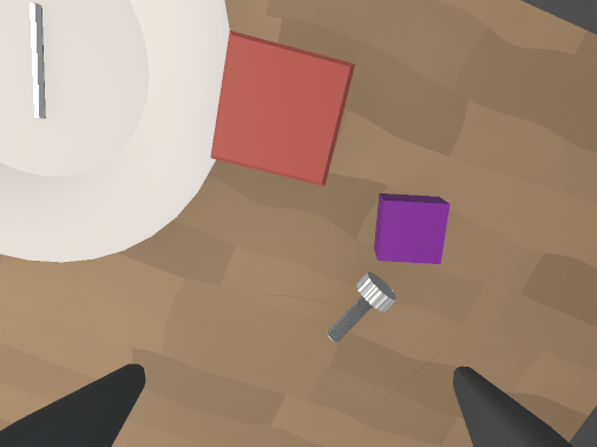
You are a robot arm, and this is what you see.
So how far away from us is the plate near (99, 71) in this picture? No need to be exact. Somewhere near 16 cm.
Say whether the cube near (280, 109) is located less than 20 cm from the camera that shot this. yes
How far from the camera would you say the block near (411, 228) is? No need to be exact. It's 15 cm away.
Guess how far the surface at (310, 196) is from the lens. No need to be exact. Depth: 17 cm.
